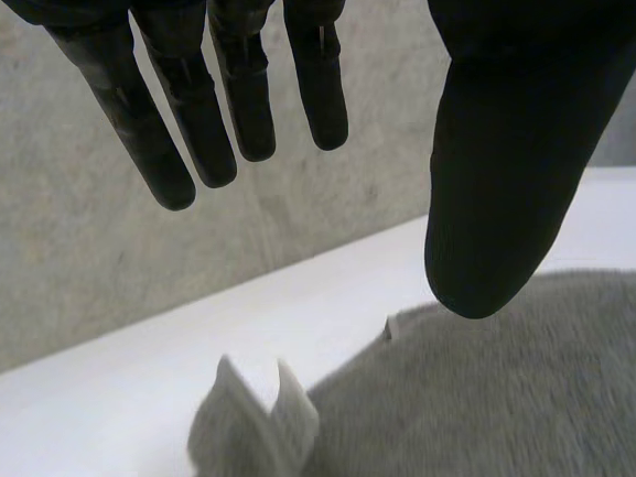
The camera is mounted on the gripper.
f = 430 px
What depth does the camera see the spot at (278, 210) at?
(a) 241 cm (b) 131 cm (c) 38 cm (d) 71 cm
d
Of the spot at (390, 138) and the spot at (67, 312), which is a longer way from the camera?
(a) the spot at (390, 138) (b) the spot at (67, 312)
a
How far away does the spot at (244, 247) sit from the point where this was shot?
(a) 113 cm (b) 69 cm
b
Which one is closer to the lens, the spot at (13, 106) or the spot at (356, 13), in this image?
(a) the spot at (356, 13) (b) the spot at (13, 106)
b
